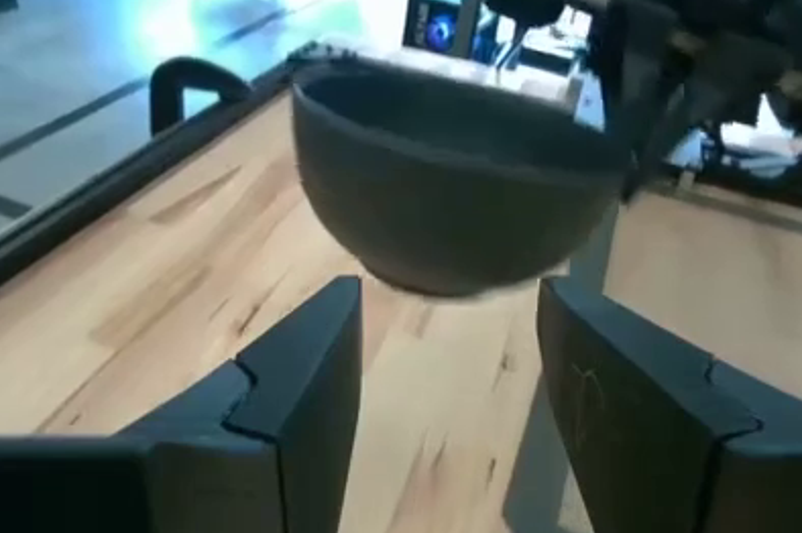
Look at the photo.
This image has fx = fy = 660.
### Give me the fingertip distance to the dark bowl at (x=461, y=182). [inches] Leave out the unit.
3.2

